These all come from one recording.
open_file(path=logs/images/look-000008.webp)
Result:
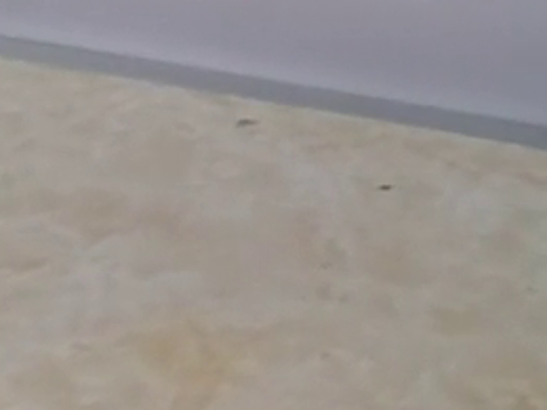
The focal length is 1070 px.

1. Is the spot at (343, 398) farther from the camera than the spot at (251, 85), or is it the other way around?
The spot at (251, 85).
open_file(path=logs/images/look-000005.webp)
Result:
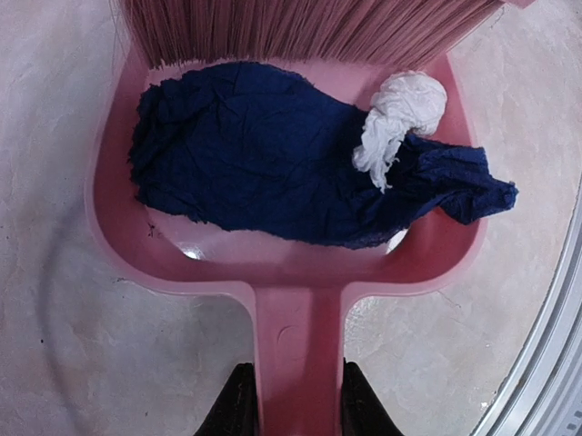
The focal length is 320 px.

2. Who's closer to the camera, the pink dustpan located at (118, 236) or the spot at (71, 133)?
The pink dustpan located at (118, 236).
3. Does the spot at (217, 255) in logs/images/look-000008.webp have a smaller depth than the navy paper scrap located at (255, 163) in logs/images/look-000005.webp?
No.
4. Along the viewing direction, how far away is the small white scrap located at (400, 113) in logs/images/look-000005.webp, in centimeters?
~10.5 cm.
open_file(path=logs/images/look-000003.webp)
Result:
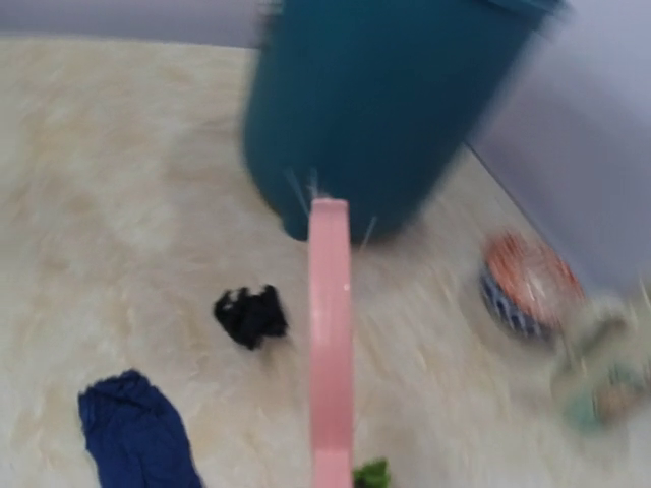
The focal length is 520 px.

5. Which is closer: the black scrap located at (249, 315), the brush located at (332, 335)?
The brush.
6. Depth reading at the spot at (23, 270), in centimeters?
~35.8 cm.
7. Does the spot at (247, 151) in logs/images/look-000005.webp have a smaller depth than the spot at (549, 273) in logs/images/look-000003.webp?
Yes.
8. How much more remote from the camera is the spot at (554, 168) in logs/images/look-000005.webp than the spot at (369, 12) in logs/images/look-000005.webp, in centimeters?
~5.7 cm.
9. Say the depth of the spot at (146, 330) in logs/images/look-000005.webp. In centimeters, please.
~12.0 cm.
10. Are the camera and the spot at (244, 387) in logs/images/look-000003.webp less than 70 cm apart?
Yes.
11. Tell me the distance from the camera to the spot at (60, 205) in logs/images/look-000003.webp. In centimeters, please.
~41.4 cm.
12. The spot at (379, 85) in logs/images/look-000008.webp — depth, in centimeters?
~55.9 cm.
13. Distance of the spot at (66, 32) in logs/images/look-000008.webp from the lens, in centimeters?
~53.6 cm.
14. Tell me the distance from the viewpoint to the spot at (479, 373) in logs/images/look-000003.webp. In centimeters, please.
~44.8 cm.
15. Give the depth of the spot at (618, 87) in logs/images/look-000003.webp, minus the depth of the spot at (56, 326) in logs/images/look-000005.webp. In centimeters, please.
44.6 cm.
